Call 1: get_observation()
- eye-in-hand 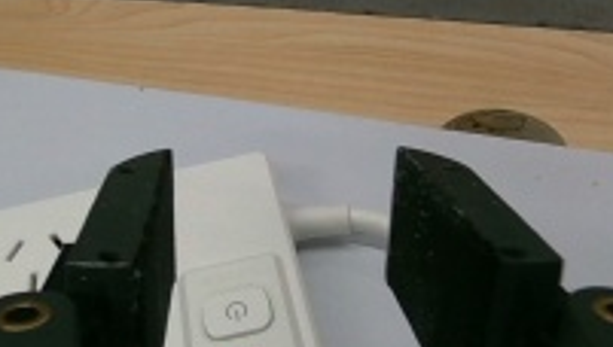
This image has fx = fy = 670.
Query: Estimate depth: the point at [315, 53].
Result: 331 mm
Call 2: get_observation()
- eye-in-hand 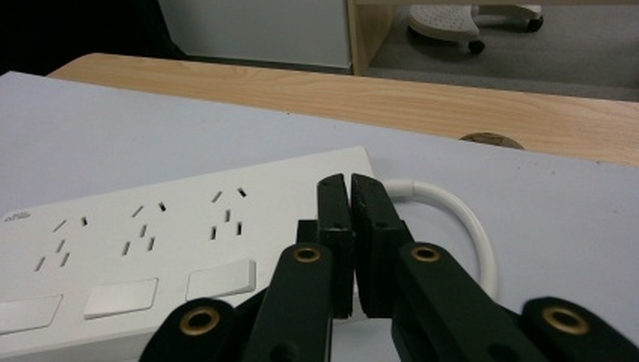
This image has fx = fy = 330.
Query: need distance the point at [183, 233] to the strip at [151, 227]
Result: 19 mm
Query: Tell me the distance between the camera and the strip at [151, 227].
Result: 166 mm
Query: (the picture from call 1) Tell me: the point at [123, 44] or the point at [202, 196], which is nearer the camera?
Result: The point at [202, 196]
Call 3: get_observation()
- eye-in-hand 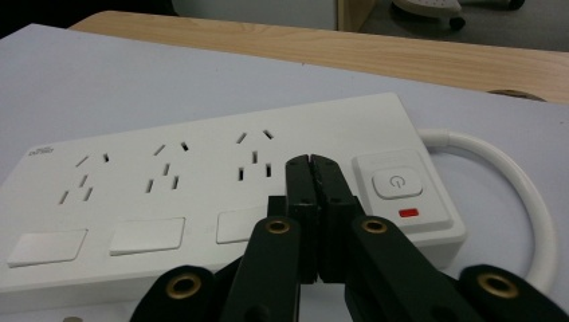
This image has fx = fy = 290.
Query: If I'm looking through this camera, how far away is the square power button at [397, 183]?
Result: 115 mm
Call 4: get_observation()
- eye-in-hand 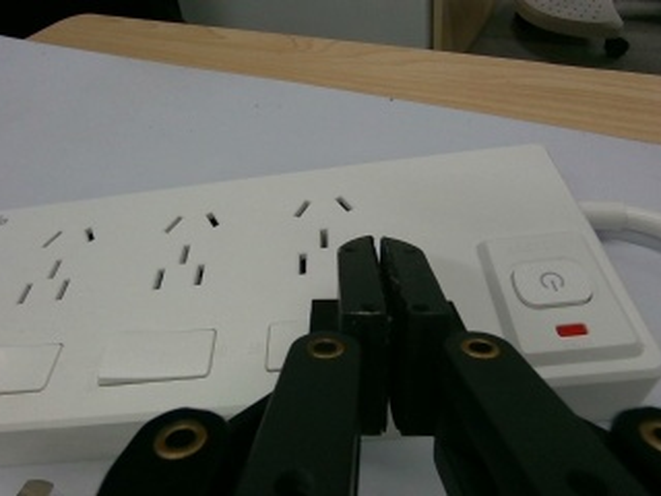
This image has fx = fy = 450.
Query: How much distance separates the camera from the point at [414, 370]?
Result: 75 mm
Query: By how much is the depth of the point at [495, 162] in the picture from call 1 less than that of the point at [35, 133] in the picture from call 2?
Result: 62 mm
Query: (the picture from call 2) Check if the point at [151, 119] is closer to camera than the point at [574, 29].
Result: Yes
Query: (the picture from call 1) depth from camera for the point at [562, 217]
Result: 219 mm
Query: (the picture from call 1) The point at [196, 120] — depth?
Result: 270 mm
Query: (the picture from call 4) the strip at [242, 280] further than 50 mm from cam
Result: Yes
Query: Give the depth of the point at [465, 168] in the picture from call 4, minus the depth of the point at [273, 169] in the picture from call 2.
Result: -33 mm
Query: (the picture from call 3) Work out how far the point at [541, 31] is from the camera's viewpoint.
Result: 1290 mm
